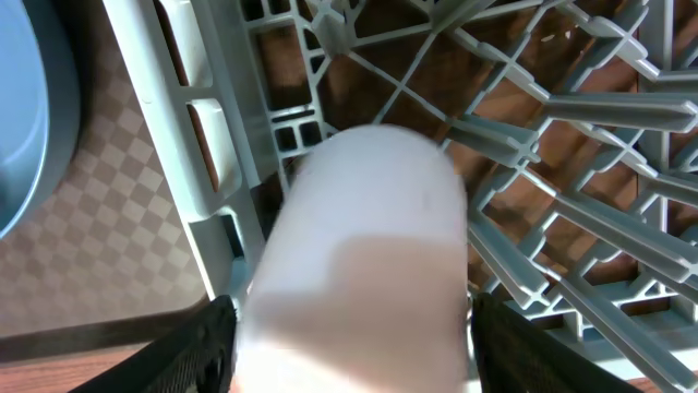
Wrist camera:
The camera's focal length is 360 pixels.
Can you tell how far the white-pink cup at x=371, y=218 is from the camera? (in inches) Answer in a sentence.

The camera's distance to the white-pink cup at x=371, y=218 comes out to 3.6 inches.

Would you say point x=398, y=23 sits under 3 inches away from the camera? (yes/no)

No

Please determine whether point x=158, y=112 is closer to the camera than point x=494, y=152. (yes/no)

Yes

